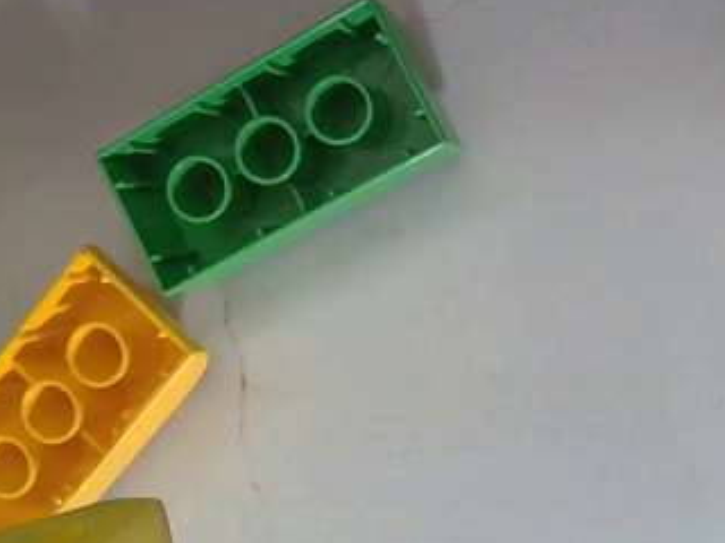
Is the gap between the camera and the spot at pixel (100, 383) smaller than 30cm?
yes
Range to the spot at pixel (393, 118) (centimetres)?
16.7cm
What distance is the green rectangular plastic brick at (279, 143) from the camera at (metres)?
0.176m
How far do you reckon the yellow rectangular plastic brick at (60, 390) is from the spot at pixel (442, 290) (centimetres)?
8.1cm
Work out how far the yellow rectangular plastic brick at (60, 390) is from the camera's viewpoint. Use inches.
7.5in
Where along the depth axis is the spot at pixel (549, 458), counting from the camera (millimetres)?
183mm
